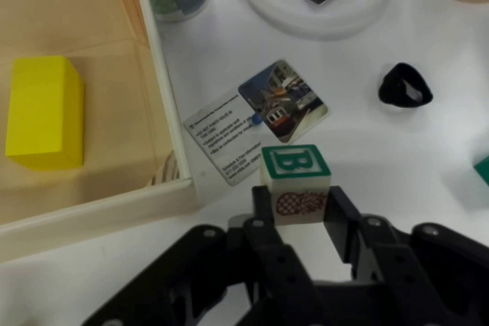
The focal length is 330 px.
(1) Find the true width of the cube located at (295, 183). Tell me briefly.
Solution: 3.1 centimeters wide.
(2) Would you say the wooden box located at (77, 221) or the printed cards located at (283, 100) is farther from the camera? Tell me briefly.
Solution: Probably the printed cards.
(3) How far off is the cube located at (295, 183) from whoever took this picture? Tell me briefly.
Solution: Maybe 15.6 centimeters.
